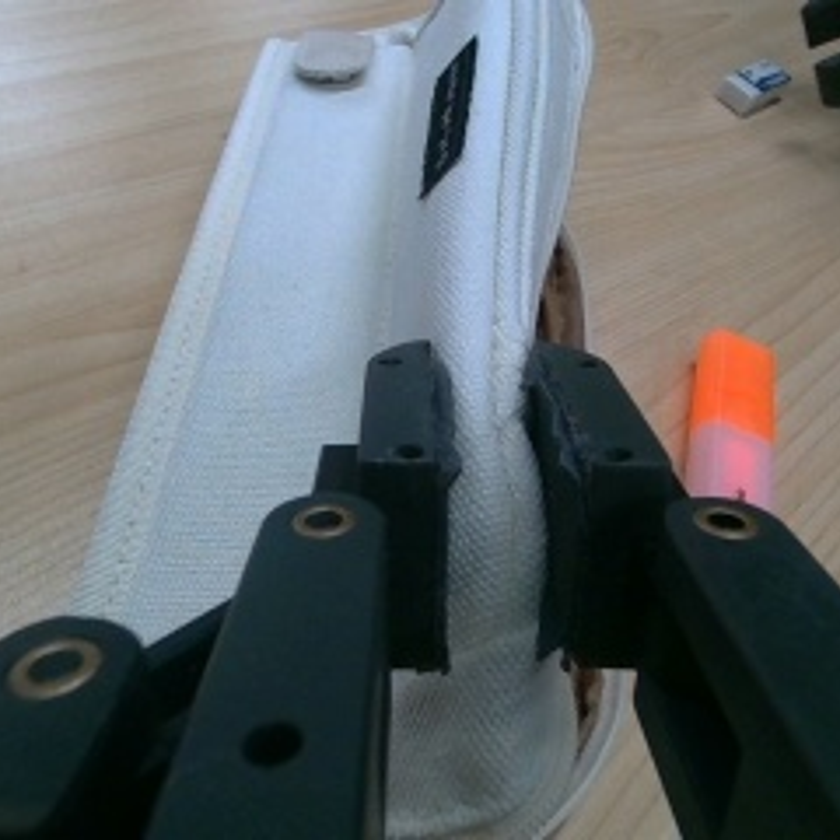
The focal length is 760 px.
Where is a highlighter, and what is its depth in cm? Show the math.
Position in the image: (729, 421)
Edge pixels: (691, 420), (771, 420)
Apparent span = 771 - 691 = 80 px
True span: about 2.5 cm
Depth = focal length * true span / apparent span = 760 * 2.5 / 80 = 23.8 cm
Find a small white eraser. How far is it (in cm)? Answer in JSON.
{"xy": [750, 85], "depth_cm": 36.2}
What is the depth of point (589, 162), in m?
0.307
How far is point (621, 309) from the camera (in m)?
0.262
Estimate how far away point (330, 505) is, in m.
0.079
